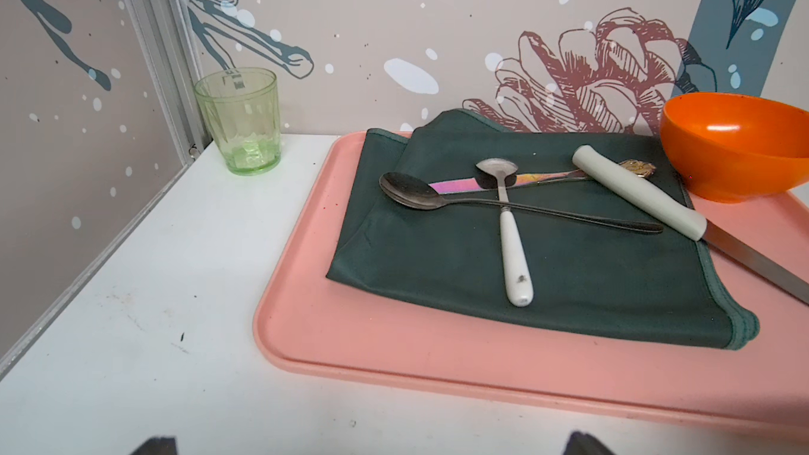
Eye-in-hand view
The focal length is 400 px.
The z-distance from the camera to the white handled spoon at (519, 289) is 0.248 m.
